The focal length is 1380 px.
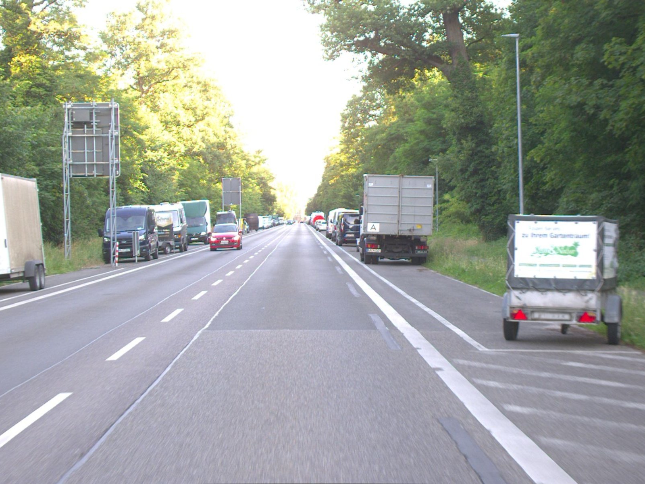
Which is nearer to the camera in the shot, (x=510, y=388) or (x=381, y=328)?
(x=510, y=388)

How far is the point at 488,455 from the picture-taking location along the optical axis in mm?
9350

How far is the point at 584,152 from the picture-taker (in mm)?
43875

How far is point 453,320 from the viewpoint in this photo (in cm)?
2160

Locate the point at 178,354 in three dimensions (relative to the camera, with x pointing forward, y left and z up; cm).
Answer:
(1608, 168, -130)

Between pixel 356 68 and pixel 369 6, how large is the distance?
4348mm

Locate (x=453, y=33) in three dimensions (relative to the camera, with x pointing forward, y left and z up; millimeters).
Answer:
(71020, -6723, 10651)

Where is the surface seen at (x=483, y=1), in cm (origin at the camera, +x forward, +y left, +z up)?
(6950, -809, 1198)

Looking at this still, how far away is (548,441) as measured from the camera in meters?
9.98

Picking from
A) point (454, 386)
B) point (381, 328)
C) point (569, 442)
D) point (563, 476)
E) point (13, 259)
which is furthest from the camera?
point (13, 259)

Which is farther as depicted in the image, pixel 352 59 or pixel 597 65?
pixel 352 59

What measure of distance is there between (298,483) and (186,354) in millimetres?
7876

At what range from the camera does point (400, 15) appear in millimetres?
67865

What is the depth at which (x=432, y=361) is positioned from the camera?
50.5 feet

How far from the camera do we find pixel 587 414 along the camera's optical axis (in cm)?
1139

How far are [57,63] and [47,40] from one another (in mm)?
1387

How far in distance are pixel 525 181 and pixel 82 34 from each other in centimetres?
3161

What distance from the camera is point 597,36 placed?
123 feet

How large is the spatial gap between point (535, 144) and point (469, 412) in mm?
42336

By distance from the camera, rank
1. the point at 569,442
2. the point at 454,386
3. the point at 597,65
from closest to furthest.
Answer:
the point at 569,442, the point at 454,386, the point at 597,65

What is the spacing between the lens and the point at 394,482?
27.5 feet

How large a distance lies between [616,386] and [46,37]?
69.1 metres
